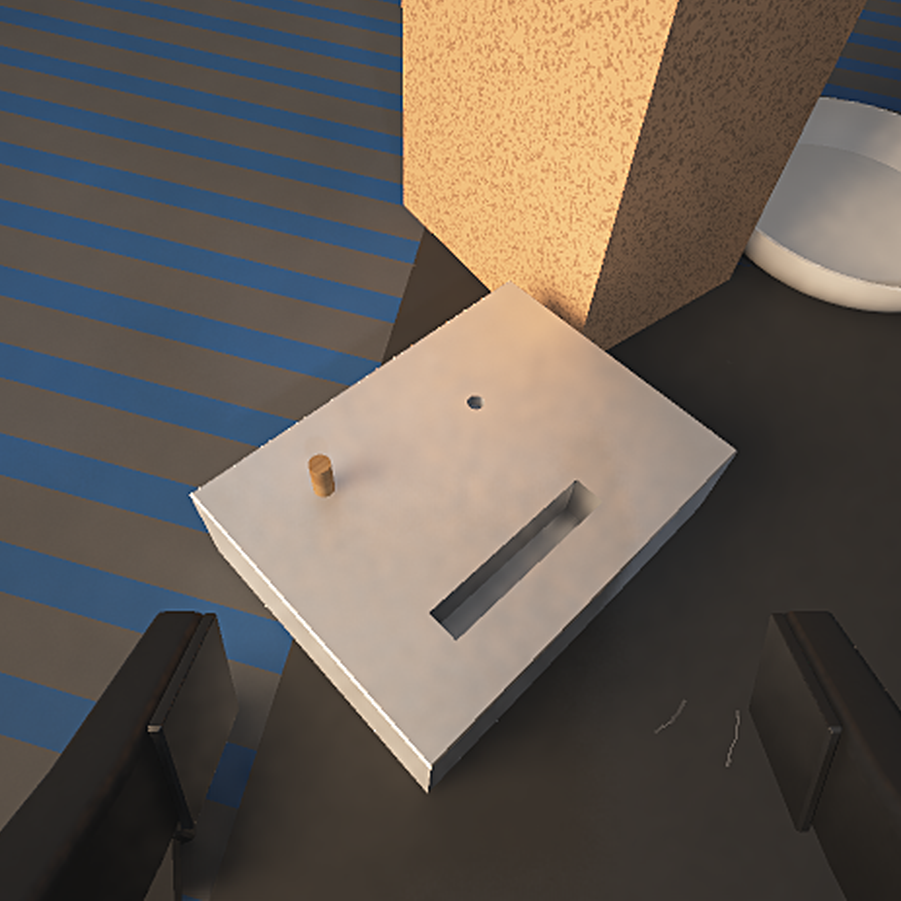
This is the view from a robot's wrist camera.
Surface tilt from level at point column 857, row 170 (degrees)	0
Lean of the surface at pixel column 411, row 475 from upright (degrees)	90
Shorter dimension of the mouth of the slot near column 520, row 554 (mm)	9
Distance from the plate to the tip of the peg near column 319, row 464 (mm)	11
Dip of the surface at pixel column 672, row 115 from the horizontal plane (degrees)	90
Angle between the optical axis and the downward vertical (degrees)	33
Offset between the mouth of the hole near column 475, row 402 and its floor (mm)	4
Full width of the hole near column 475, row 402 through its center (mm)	5
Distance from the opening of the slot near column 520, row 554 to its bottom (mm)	16
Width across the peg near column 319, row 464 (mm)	5
